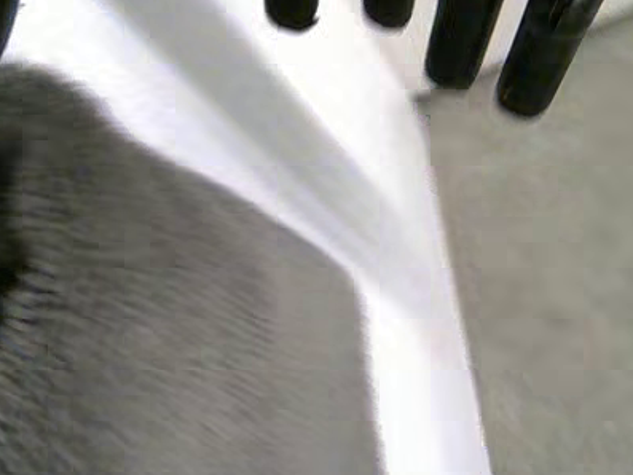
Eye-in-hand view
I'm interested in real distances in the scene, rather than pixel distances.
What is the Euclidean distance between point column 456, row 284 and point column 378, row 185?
20 centimeters
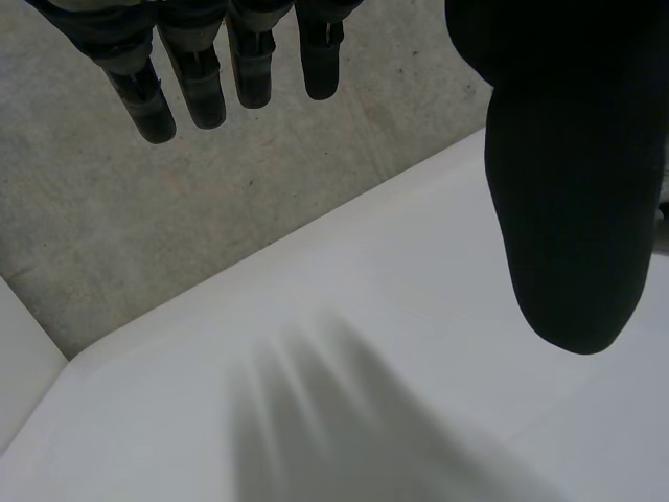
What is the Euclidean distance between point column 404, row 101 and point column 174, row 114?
37 centimeters
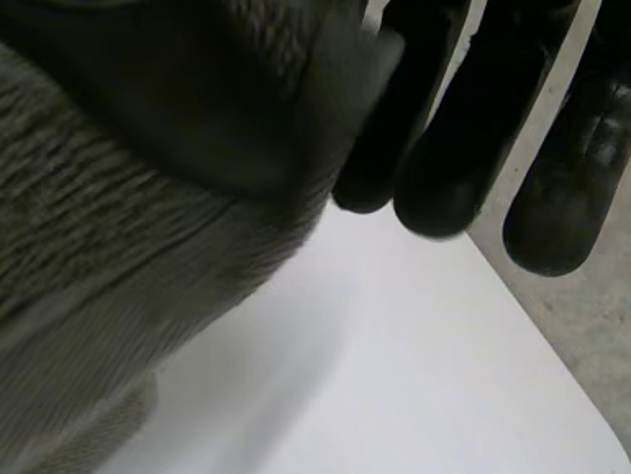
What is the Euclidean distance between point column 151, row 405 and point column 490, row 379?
25 centimeters
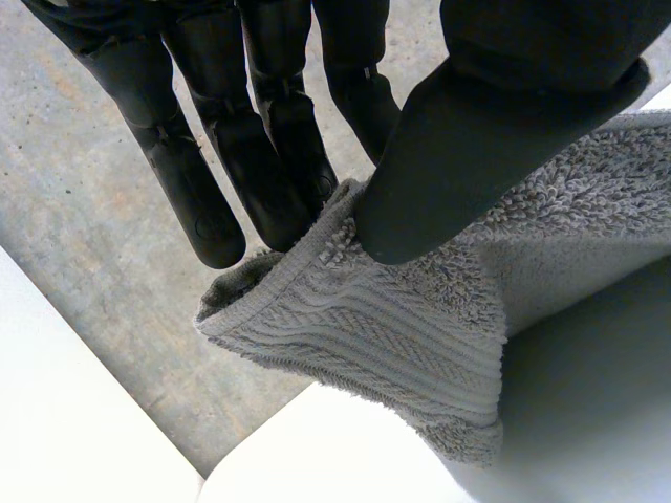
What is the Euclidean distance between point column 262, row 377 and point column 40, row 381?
30 centimeters
